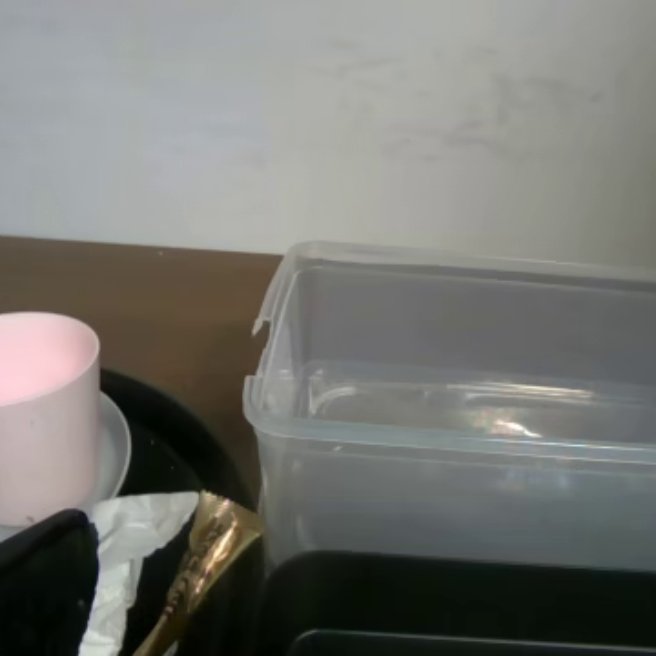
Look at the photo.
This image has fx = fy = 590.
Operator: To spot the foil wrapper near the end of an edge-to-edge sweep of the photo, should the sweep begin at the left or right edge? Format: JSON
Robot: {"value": "right"}
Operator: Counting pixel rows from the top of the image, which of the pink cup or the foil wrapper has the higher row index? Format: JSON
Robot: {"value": "the foil wrapper"}
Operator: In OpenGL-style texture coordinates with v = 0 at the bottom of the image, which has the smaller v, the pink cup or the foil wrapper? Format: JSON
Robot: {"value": "the foil wrapper"}
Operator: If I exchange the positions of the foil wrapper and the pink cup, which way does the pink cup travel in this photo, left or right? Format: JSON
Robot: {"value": "right"}
